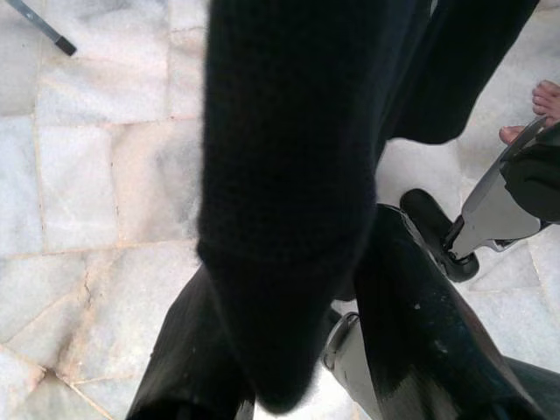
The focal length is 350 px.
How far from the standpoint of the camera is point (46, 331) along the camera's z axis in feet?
2.14

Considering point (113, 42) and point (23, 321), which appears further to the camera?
point (113, 42)

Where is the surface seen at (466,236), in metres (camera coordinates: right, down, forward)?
(0.290, 0.037, 0.543)

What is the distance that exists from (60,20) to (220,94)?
3.052 feet

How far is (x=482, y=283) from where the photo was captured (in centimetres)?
66.8

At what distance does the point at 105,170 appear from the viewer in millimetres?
703

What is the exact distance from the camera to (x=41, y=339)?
0.65 m

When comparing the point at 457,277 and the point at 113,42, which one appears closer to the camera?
the point at 457,277

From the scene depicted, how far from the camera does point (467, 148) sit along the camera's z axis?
71.4 cm

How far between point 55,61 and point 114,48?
0.13 m

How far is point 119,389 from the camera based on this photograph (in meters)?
0.63

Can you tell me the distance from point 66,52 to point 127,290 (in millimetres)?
521

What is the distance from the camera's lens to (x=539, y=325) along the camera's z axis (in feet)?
2.17

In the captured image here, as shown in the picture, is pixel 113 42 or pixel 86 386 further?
pixel 113 42

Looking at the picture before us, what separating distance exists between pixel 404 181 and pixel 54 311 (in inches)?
28.22

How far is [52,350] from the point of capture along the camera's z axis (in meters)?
0.65

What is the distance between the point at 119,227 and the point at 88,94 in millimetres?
297

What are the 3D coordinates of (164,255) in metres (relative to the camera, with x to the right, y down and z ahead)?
(-0.223, 0.083, 0.675)

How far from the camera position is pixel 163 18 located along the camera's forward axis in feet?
2.51

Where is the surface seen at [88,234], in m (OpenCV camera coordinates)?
(-0.372, 0.041, 0.681)

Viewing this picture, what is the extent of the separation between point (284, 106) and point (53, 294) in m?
0.76
